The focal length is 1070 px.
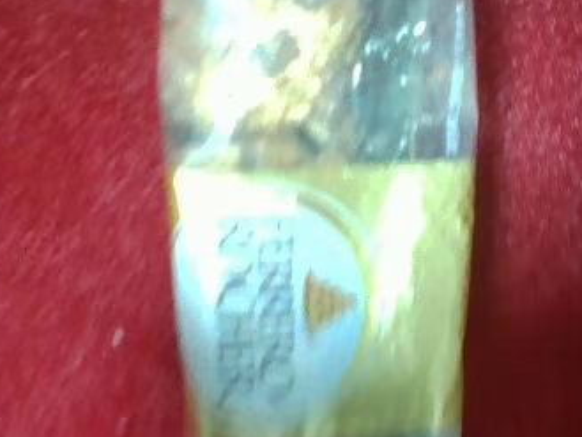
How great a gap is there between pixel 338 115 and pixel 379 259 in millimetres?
23

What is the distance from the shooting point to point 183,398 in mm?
195

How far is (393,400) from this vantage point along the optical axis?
166 mm

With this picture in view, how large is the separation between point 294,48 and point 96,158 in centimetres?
5.0

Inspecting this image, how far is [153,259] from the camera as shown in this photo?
19.2 cm

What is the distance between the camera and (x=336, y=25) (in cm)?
15.6

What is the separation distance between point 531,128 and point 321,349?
0.191 ft

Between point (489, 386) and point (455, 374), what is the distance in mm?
30

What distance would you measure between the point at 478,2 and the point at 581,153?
32 millimetres

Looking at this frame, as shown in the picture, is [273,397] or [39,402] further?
[39,402]

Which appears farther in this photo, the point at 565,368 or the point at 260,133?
the point at 565,368

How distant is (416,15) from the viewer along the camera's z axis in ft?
0.519

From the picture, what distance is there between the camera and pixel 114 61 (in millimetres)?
187

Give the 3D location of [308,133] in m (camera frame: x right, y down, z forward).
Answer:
(0.003, -0.012, 0.158)

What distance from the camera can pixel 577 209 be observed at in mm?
192

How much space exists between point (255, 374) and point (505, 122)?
0.065m

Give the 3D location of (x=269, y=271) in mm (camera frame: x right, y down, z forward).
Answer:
(-3, 8, 160)

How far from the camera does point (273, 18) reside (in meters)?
0.155

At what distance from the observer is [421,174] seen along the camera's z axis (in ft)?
0.536

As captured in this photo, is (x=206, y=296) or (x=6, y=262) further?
(x=6, y=262)

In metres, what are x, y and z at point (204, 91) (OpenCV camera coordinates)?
(-0.013, -0.018, 0.157)
